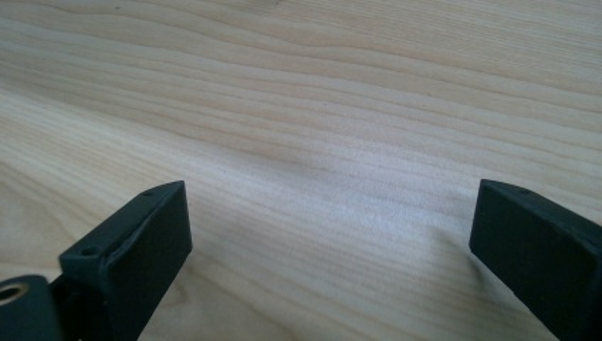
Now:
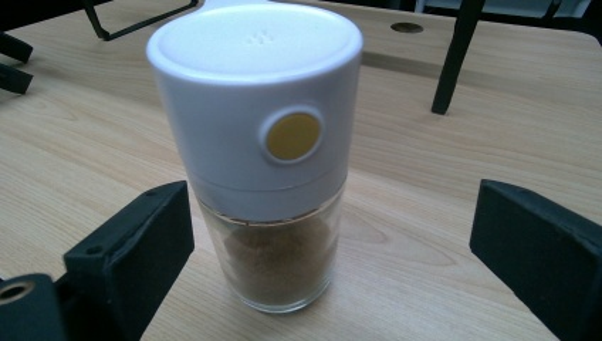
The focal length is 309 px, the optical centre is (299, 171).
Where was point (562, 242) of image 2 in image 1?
on the gripper
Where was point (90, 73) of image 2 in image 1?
out of view
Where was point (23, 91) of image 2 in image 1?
out of view
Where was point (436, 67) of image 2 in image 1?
out of view
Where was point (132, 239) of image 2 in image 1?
on the gripper
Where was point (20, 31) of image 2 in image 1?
out of view
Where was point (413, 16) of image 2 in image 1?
out of view
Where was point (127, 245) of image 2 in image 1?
on the gripper
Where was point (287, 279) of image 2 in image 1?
out of view
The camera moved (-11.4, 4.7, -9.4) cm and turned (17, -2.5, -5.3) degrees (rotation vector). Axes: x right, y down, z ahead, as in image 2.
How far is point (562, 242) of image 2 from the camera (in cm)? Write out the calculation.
Match in image 1: it moves with the camera, so can't triangulate
Depth by eye ≈ 6.4 cm
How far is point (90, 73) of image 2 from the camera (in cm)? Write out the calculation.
Match in image 1: out of view, so can't triangulate
Depth by eye ≈ 35.3 cm
